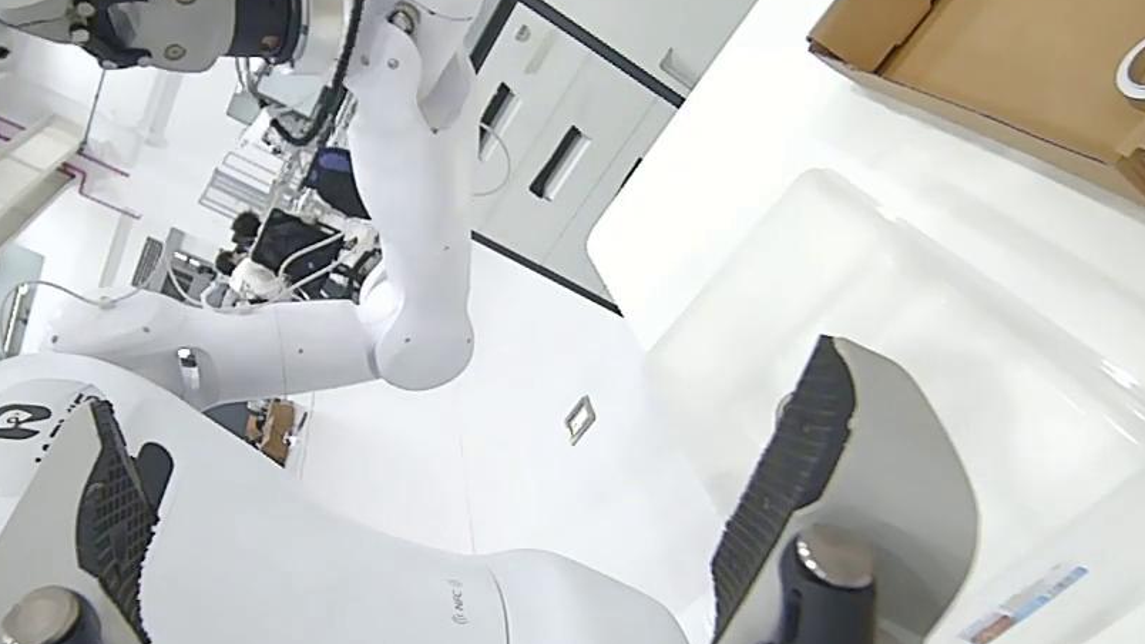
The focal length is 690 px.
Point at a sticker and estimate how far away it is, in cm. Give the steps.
Position in the image: (1037, 594)
Opposite edges: (968, 643), (1077, 566)
Size in the image = sqrt((1077 - 968)**2 + (643 - 566)**2) = 133 px
Physical size ~ 6.8 cm
Depth = focal length * physical size / size in the image = 690 * 6.8 / 133 = 35.3 cm
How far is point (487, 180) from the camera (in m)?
1.033
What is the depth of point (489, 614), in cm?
48.6
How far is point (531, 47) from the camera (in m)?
0.929
